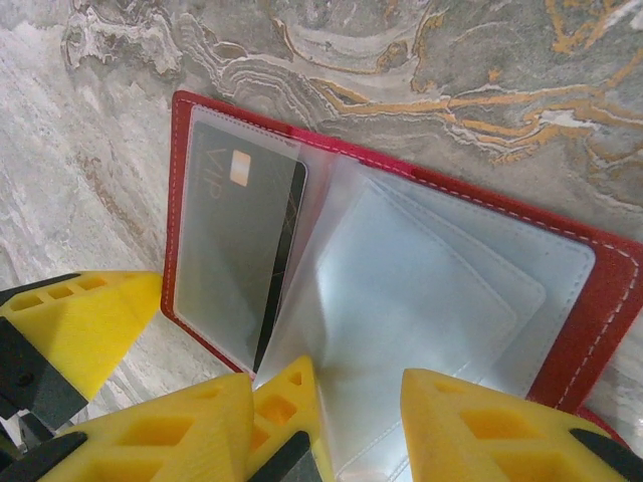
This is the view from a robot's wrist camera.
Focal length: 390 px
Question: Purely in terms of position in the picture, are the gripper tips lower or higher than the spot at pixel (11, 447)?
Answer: Higher.

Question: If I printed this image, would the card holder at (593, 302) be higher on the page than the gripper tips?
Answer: Yes.

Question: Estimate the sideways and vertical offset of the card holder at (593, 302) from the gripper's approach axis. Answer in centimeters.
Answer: 6.1 centimeters to the right; 2.1 centimeters up.

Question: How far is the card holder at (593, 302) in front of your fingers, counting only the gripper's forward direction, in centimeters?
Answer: Approx. 0.5 centimeters.

